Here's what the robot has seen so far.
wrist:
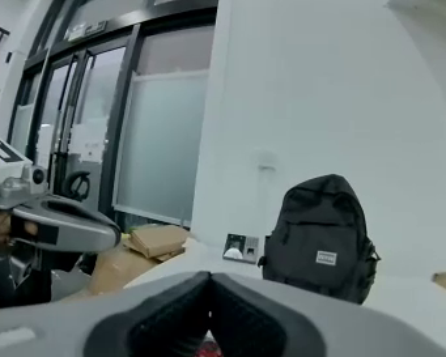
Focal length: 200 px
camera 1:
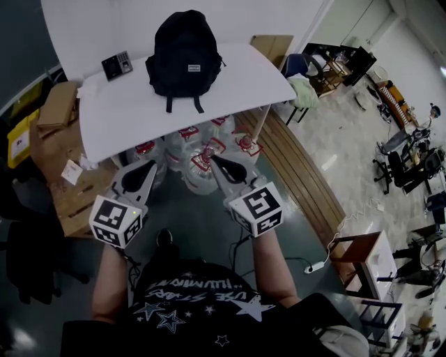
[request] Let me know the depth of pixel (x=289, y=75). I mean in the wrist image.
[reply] 1.040 m.
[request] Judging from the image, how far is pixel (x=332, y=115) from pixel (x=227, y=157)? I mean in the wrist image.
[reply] 0.624 m.
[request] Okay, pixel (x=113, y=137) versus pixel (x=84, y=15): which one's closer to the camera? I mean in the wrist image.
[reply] Pixel (x=113, y=137).
